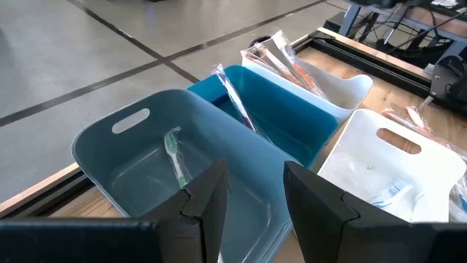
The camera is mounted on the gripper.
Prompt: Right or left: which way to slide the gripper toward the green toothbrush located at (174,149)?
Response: left

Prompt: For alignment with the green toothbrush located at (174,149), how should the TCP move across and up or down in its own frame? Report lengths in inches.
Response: left by 3.5, down by 2.6

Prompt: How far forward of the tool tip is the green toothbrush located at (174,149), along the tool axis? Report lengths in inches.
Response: 7.1

